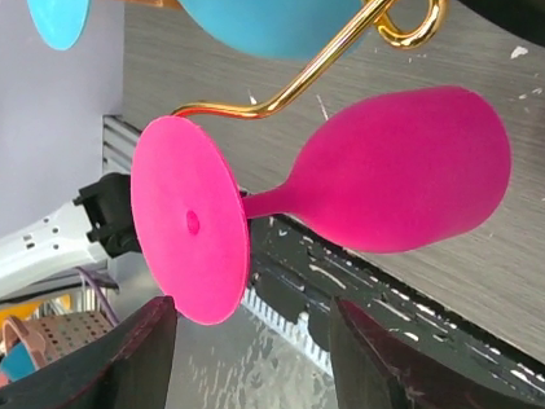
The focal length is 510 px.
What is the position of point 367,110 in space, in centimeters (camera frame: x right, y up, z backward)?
(4.3, 4.2, -23.7)

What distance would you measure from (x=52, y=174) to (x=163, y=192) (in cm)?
71.9

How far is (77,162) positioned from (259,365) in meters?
0.481

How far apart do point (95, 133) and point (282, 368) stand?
522mm

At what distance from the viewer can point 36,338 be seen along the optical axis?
2.769ft

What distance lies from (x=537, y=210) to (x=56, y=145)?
0.720 meters

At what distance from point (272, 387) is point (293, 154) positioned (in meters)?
0.276

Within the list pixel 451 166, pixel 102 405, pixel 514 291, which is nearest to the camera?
pixel 102 405

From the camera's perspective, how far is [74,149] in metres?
0.842

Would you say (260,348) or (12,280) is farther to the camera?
(260,348)

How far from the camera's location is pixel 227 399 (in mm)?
671

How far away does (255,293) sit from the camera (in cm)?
58.7

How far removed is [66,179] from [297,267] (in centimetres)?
50.5

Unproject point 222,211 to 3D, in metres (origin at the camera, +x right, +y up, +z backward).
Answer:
(-0.017, -0.002, -0.167)

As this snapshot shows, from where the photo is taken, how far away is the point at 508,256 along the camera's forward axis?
35.7 cm

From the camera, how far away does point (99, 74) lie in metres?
0.824

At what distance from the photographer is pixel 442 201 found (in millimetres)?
232

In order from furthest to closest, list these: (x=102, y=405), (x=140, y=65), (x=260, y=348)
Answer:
(x=140, y=65) → (x=260, y=348) → (x=102, y=405)

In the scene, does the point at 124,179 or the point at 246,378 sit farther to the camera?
the point at 246,378

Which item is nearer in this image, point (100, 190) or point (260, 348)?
point (100, 190)

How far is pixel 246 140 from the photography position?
56.9 centimetres

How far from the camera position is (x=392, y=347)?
0.100 m

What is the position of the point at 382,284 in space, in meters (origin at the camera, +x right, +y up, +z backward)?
(0.097, -0.070, -0.447)
